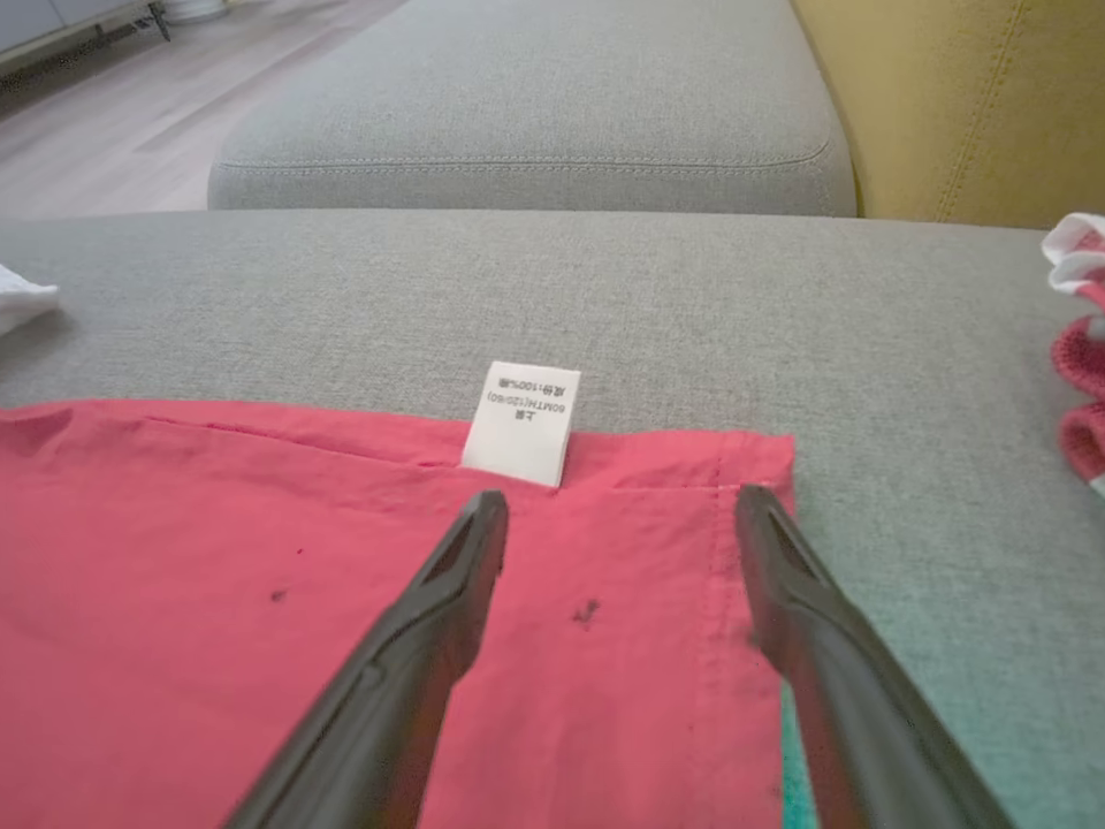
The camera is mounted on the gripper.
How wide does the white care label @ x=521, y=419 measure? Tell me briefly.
That'd be about 2.7 centimeters.
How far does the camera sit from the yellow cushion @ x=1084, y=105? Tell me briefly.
30.7 centimeters, roughly.
